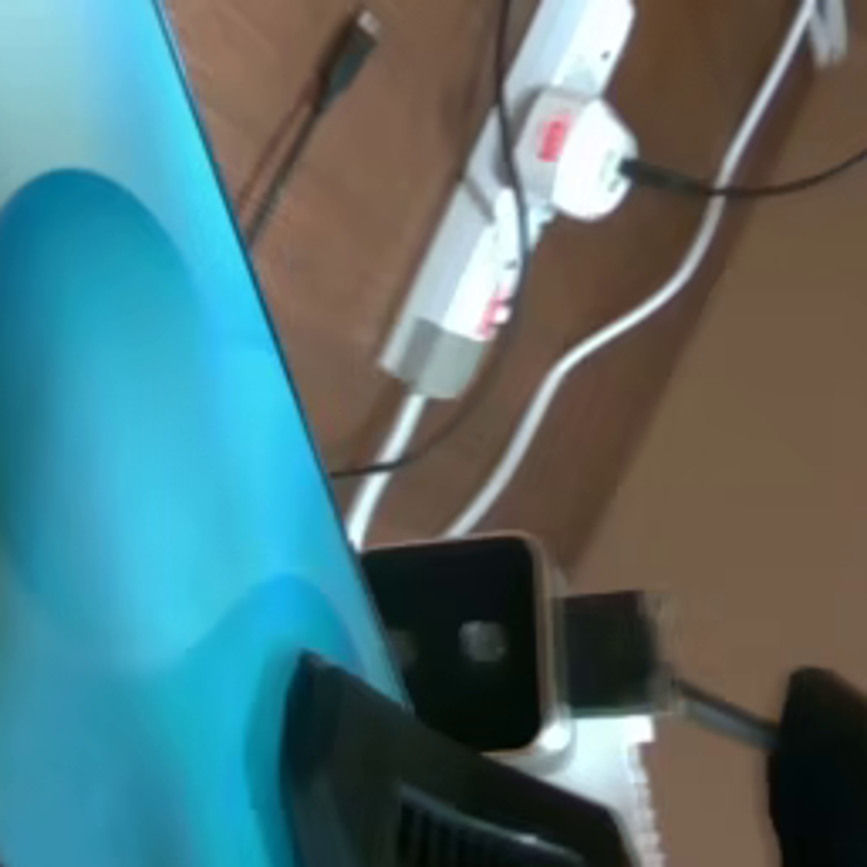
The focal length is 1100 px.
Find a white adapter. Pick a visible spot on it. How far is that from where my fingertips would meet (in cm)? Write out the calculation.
Where the fingertips would meet: at (394, 726), depth ≈ 9.5 cm
White adapter: at (571, 136), depth ≈ 45.4 cm
Ahead = object depth - fingertip depth = 45.4 - 9.5 = 35.9 cm
Right of the fingertips ≈ 7.0 cm
Down from the fingertips ≈ -11.8 cm
Distance = √(ahead² + right² + down²) = √(35.9² + 7.0² + (-11.8)²) = 38.4 cm
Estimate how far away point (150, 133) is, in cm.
10.2
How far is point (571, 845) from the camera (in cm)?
13.8
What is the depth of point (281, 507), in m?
0.12
